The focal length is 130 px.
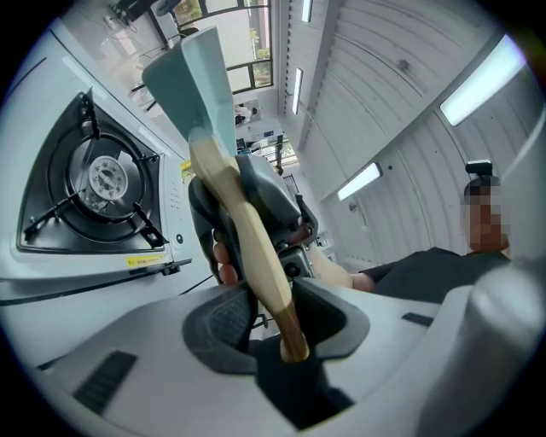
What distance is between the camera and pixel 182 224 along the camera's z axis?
0.263 meters

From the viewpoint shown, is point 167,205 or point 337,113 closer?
point 167,205

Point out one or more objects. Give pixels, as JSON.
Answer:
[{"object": "burner grate", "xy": [98, 180]}]

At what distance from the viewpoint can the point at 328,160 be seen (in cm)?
290.2

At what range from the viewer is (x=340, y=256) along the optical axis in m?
3.552

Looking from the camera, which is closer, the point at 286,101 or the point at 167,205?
the point at 167,205

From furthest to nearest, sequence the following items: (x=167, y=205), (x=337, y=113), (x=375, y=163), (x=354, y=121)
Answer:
1. (x=337, y=113)
2. (x=354, y=121)
3. (x=375, y=163)
4. (x=167, y=205)

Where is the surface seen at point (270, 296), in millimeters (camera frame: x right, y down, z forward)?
(-3, 59, 88)

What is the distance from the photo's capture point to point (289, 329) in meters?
0.087

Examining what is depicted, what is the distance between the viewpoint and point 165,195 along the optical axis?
224mm

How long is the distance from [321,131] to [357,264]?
3376mm

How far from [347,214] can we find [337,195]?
22.31 inches

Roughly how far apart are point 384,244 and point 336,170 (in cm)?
188.8

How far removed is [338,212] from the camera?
11.073ft

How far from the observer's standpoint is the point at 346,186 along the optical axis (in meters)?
2.078

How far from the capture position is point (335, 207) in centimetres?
340.4

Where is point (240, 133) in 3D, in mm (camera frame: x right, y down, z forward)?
(-1216, -3102, 4092)

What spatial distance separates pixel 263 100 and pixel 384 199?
4.424 metres
